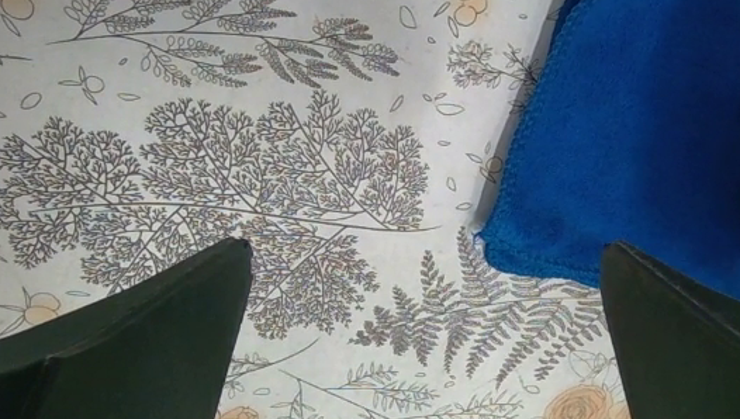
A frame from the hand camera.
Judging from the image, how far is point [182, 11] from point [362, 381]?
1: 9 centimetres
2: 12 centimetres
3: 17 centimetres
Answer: 3
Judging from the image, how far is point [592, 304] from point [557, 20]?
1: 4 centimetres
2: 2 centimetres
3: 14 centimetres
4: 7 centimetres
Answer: 3
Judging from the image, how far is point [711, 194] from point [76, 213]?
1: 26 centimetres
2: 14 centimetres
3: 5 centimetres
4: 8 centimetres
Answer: 1
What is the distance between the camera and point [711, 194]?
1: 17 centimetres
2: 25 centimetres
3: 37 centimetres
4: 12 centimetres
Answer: 2
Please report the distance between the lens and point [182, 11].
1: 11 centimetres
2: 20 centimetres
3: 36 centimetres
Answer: 2
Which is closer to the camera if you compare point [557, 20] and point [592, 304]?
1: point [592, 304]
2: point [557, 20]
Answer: 2
